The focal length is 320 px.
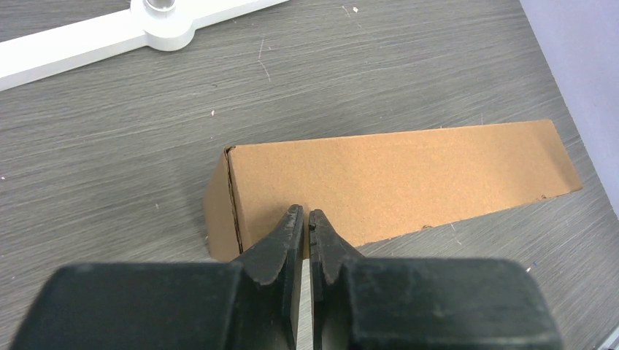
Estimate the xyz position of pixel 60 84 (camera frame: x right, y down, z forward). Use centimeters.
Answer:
(-23.3, -8.7, 29.2)

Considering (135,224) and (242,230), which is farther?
(135,224)

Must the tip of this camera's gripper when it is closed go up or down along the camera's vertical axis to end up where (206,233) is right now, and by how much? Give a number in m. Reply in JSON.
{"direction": "down", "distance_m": 0.038}

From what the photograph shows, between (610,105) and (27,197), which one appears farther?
(610,105)

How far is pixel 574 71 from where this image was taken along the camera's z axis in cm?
57.6

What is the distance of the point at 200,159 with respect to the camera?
32.5cm

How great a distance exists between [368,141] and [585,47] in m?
0.623

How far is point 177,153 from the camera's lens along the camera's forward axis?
1.043 feet

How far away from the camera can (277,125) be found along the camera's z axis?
0.365 metres

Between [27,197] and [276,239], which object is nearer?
[276,239]

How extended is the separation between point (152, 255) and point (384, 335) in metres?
0.309

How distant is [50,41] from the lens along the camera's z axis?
275 millimetres

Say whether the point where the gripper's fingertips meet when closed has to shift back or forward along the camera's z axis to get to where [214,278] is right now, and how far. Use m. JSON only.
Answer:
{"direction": "back", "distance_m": 0.116}

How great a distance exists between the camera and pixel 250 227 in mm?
144

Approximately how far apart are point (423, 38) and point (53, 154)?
0.496 metres

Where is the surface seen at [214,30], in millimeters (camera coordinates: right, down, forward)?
(-109, -168, 360)

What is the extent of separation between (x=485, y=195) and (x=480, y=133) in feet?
0.155

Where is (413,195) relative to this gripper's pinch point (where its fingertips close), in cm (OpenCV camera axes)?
(6.2, -0.7, 3.0)

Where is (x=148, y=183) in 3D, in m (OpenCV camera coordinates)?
(-0.155, 0.006, 0.303)

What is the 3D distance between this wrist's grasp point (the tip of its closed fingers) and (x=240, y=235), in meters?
0.032

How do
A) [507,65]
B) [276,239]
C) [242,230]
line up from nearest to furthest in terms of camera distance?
[276,239], [242,230], [507,65]

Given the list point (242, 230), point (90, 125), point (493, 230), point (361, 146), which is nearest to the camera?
point (242, 230)

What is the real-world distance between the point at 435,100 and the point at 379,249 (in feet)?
0.793

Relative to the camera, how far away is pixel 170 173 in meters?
0.312

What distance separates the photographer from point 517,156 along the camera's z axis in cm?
22.3

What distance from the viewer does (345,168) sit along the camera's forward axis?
0.170 m

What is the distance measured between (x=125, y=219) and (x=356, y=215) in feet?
0.764
